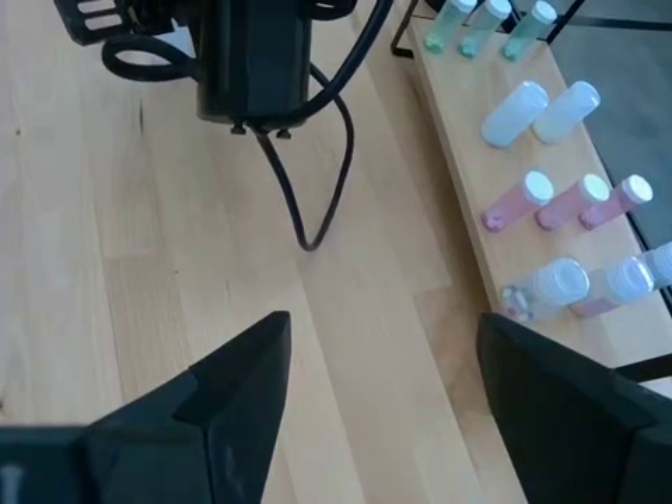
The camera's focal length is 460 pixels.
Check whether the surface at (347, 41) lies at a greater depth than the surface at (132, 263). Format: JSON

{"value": true}

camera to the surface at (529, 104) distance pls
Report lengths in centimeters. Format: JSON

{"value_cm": 40.0}

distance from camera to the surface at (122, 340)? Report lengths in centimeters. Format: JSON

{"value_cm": 31.4}

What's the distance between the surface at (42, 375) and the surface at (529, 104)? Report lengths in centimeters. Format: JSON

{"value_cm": 43.0}

